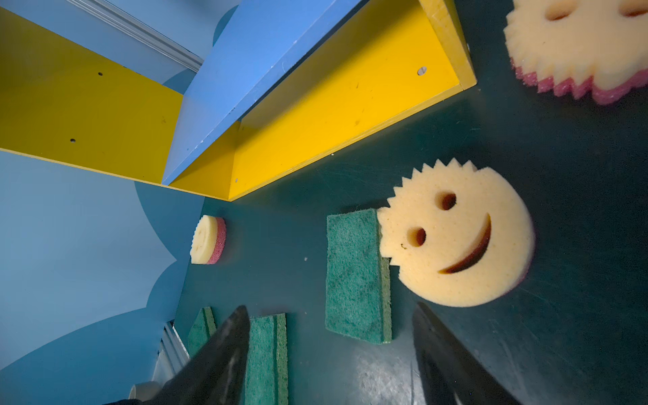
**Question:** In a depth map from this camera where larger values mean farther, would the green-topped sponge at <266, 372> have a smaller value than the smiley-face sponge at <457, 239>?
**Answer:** no

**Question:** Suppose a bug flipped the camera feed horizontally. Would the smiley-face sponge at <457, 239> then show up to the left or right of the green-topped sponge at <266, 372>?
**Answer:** left

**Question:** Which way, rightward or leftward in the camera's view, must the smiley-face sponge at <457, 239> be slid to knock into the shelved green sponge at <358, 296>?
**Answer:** leftward

